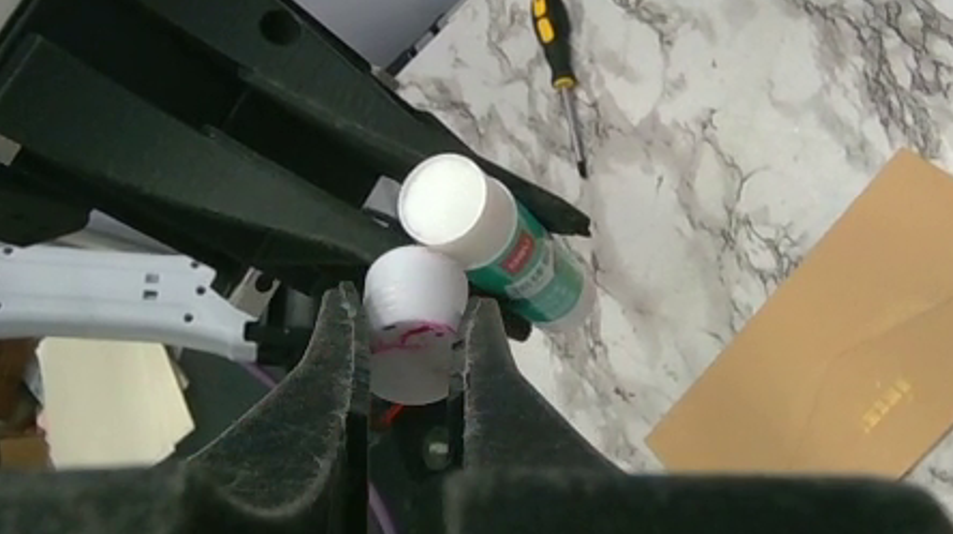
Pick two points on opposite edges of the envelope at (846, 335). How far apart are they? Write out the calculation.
Actual size ≈ 10.7 cm
Edge pixels: (786, 282), (950, 426)
Size in pixels = sqrt((950 - 786)^2 + (426 - 282)^2) = 218 px
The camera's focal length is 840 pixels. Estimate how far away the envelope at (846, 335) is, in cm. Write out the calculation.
Distance from the camera = focal length * actual size / size in pixels = 840 * 10.7 / 218 = 41.2 cm
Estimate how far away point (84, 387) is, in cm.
90.2
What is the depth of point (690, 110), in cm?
54.7
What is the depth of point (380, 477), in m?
0.098
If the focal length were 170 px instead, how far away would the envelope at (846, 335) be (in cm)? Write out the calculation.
Distance from the camera = focal length * actual size / size in pixels = 170 * 10.7 / 218 = 8.3 cm
